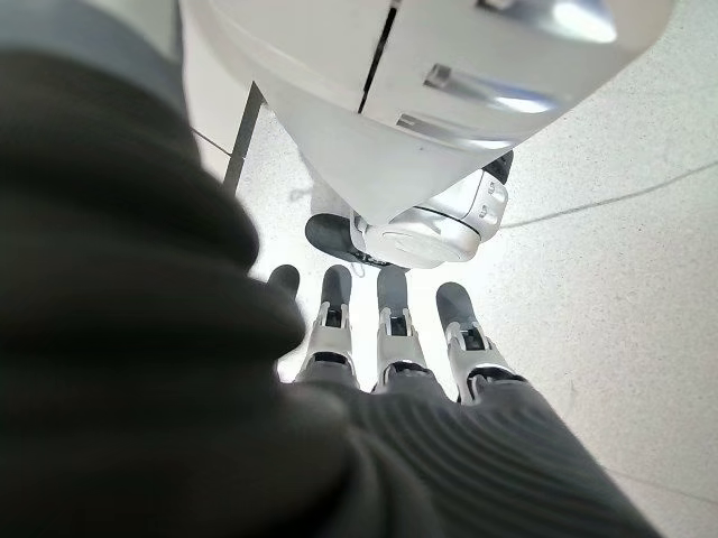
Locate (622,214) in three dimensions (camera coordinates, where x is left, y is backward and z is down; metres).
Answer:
(-0.442, -0.498, -0.092)

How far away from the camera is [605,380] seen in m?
0.51

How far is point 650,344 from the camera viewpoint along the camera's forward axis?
19.83 inches

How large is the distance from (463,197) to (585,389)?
0.50 metres

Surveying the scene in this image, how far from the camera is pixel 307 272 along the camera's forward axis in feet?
1.67

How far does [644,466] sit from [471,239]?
604 mm

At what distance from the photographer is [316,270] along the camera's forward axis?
509 mm

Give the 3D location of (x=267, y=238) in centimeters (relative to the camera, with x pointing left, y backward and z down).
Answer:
(9.6, -50.4, -5.5)

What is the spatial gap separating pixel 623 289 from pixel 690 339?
130mm

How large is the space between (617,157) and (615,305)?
0.23 metres

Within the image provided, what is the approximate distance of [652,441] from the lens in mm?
507

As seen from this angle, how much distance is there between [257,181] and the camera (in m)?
0.50

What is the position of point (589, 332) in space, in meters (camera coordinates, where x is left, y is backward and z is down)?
(-0.401, -0.512, 0.089)

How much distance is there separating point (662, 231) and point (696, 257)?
0.217 ft

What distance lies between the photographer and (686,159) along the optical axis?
0.48 meters

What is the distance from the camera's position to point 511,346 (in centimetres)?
52.3

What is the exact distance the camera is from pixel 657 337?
1.648 feet

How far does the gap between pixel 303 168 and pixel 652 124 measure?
529 millimetres
